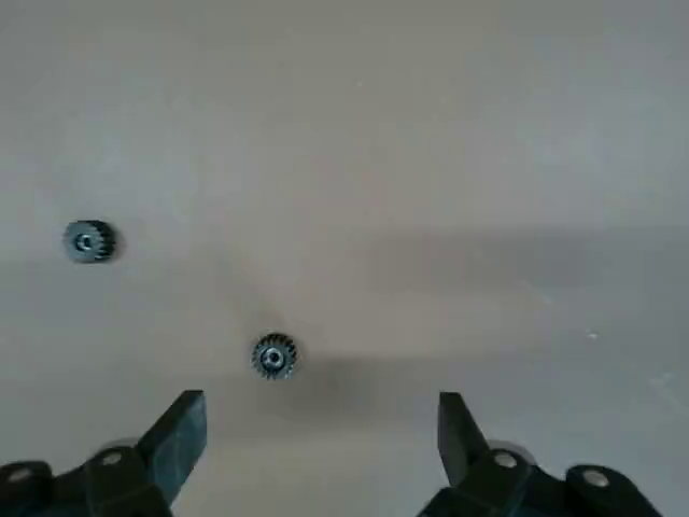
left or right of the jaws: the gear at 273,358 Pretty sure it's left.
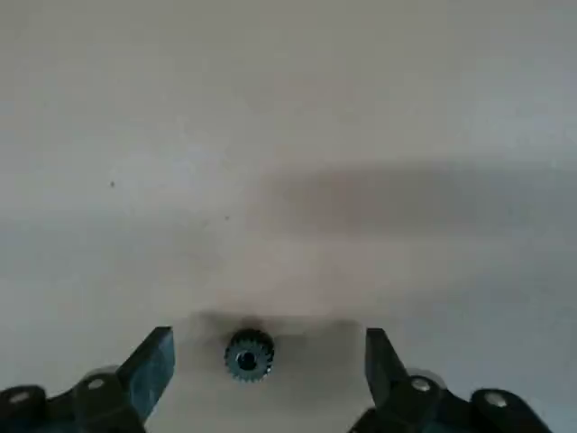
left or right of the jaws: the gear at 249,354 Pretty sure it's left.
